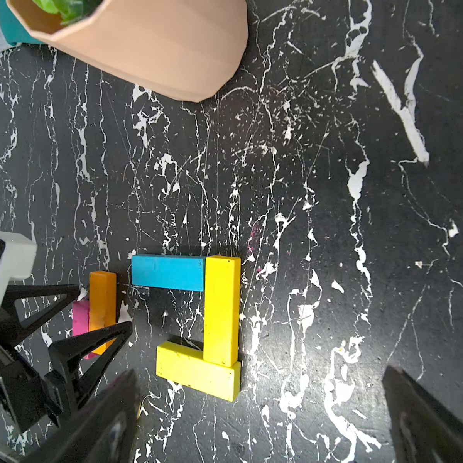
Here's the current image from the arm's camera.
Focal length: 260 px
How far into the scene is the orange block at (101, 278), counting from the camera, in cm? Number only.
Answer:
29.2
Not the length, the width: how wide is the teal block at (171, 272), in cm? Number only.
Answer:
3.0
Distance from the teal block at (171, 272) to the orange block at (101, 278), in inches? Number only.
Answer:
4.0
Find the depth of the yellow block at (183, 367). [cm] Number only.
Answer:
25.1
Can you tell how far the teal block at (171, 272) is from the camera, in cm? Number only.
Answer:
25.4
